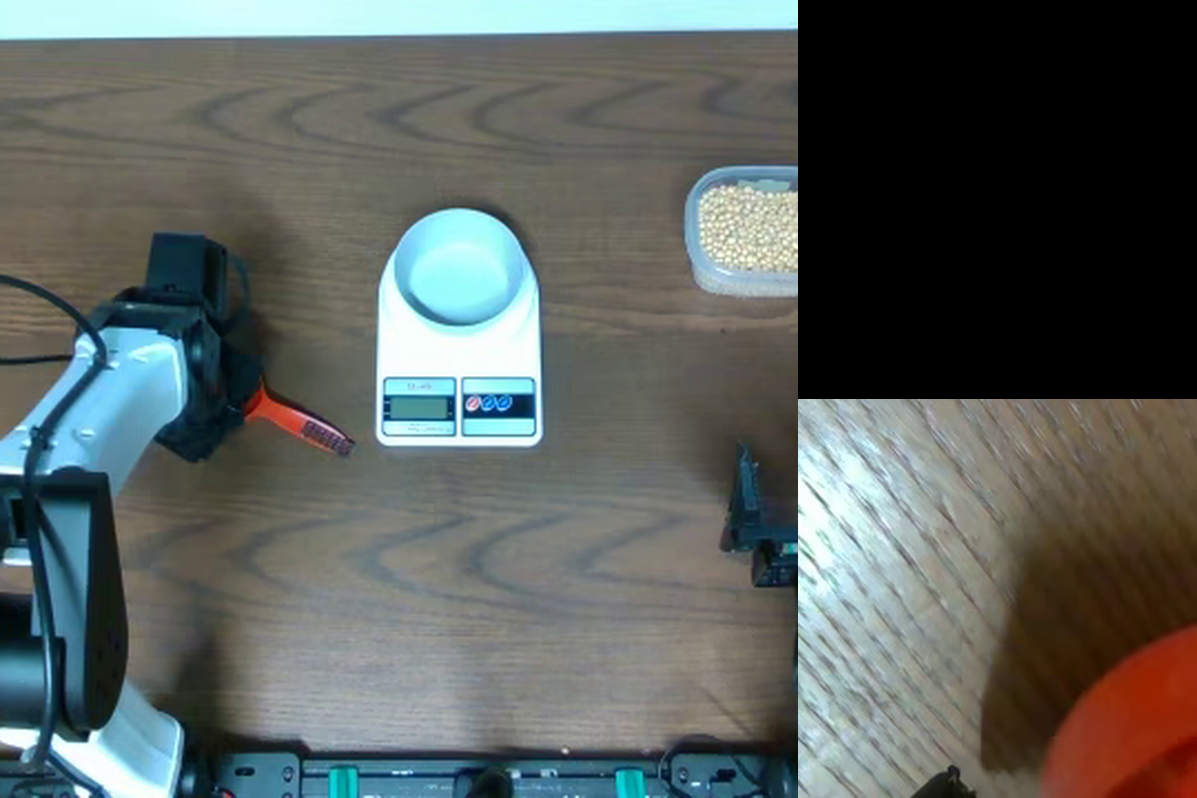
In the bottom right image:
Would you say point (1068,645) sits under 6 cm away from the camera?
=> No.
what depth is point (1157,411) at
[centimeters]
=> About 8.6 cm.
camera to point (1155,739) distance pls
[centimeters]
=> About 7.2 cm.
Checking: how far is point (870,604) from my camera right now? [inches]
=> About 3.9 in.
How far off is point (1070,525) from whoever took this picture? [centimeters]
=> About 9.2 cm.
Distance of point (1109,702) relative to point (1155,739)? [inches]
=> About 0.6 in.
